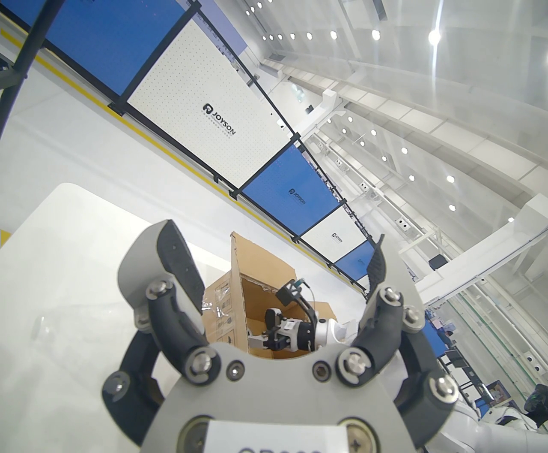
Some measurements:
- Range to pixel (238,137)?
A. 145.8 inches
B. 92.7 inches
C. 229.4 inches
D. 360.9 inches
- B
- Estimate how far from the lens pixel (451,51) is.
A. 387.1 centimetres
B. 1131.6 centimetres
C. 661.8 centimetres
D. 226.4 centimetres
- A
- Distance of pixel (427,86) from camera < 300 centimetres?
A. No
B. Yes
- A
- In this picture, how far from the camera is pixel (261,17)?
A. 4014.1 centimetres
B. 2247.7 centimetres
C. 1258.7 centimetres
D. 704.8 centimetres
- D
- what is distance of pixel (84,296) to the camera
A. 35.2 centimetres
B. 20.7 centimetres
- A
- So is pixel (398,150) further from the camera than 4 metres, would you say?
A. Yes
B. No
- A
